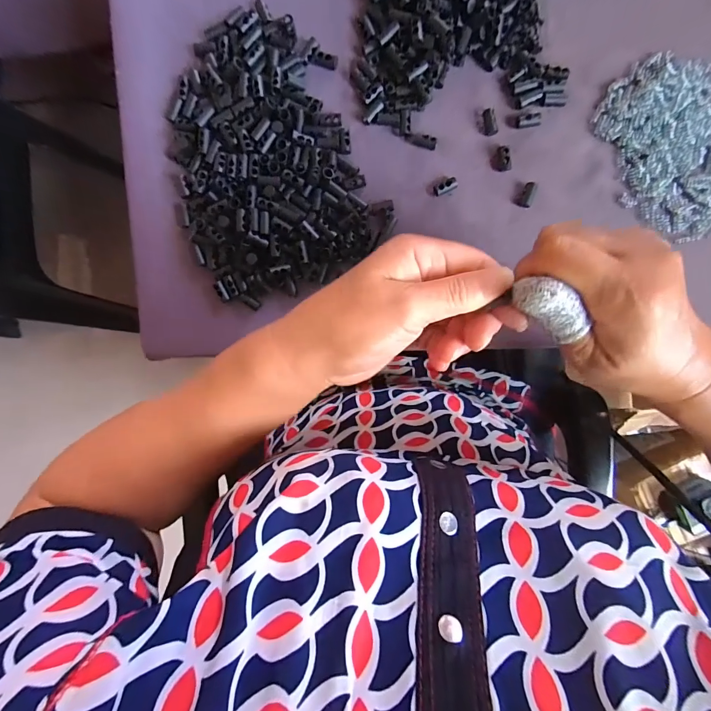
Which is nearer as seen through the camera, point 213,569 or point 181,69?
point 213,569

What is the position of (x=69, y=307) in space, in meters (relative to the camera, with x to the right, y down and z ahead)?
(-0.553, -0.093, 0.695)

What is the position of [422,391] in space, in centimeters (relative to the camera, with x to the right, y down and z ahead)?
(6.1, 3.3, 32.6)

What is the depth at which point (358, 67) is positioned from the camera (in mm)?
289

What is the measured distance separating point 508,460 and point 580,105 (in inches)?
11.32

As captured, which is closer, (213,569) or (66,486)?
(213,569)

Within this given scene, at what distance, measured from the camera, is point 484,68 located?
0.287m

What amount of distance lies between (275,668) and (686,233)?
407 mm

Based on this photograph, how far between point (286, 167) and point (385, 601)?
299 millimetres

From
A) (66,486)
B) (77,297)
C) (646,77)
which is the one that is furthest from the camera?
(77,297)

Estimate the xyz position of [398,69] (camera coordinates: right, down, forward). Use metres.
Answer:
(0.034, -0.225, 0.283)

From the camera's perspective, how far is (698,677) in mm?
151

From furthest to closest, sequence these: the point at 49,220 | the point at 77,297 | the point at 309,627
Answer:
1. the point at 77,297
2. the point at 49,220
3. the point at 309,627

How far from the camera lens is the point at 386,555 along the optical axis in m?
0.170

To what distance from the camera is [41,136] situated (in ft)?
1.895

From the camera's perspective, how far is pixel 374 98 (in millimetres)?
289

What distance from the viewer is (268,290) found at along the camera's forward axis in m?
0.305

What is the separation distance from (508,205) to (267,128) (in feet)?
0.676

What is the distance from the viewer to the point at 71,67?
0.569 meters

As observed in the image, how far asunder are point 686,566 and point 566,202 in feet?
0.850

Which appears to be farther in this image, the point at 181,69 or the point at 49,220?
the point at 49,220

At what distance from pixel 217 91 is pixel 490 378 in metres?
0.362

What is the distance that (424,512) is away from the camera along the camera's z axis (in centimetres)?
18.5
